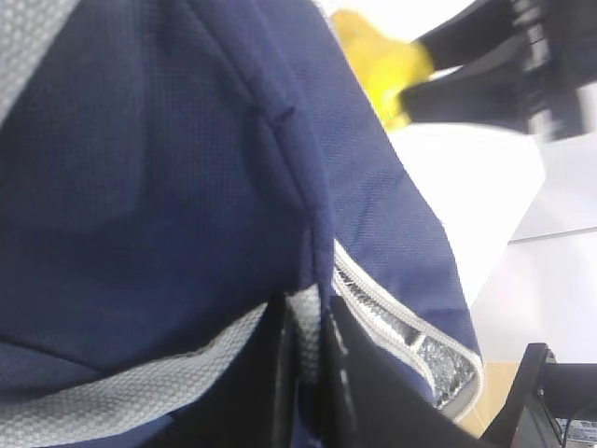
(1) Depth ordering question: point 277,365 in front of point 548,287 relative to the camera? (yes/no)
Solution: Yes
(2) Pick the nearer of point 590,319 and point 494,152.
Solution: Point 494,152
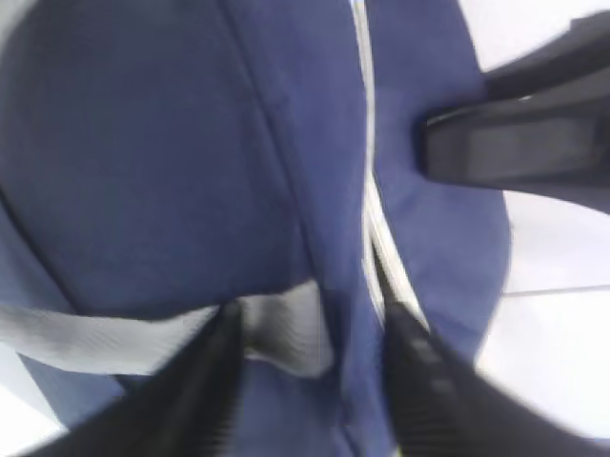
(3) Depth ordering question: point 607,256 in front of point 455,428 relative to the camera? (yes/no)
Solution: No
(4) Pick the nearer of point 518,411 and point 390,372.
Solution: Point 518,411
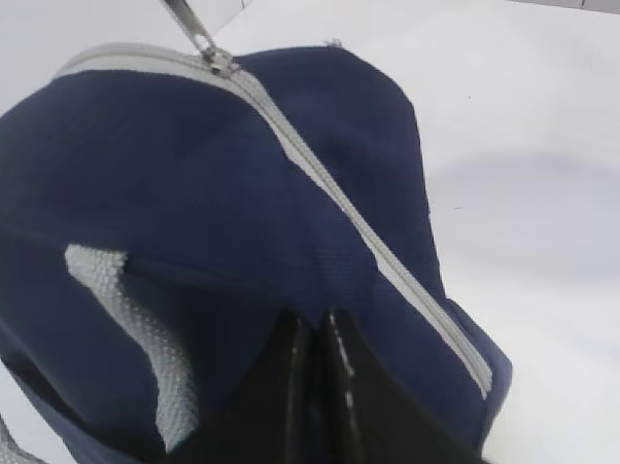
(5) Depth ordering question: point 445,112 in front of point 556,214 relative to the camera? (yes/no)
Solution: No
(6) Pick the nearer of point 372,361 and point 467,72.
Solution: Point 372,361
